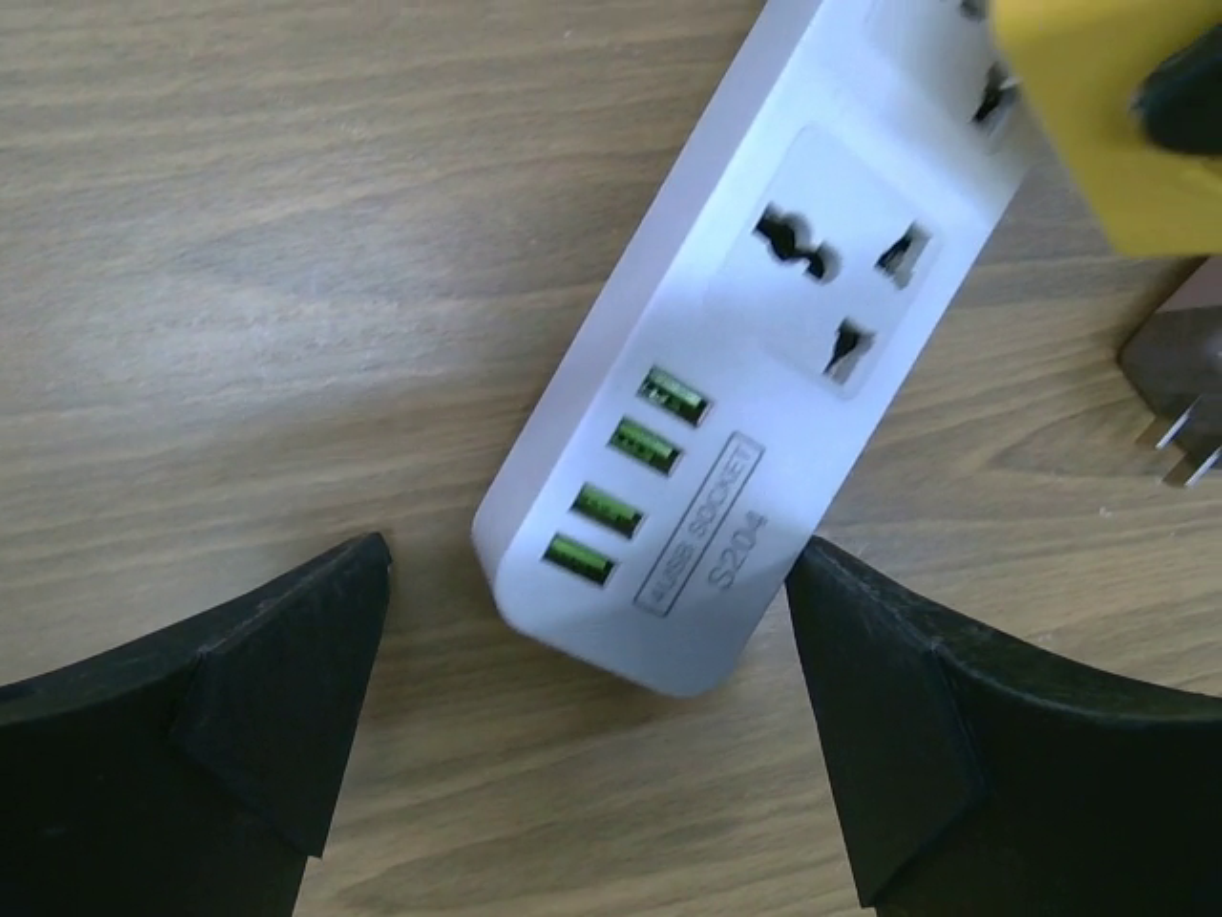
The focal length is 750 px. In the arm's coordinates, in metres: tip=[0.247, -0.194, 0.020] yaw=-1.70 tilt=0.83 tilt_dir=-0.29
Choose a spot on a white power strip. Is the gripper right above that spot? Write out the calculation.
White power strip: at (833, 199)
Spot straight below the gripper: (587, 550)
Gap right in the picture ≈ 0.037 m
Gap up in the picture ≈ 0.061 m
Picture right, in the arm's axes = (cos(yaw), sin(yaw)) = (cos(-1.70), sin(-1.70)) = (-0.129, -0.992)
Picture up, in the arm's axes = (-sin(yaw), cos(yaw)) = (0.992, -0.129)
Move = gap right × picture right + gap up × picture up = 0.037 × (-0.129, -0.992) + 0.061 × (0.992, -0.129) = (0.056, -0.045) m
Goal = tip + move = (0.247, -0.194) + (0.056, -0.045) = (0.303, -0.239) m
Length of the move = √(0.056² + (-0.045)²) = 0.072 m
Lined up (within 0.02 m)? 0.072 ≥ 0.02, so no
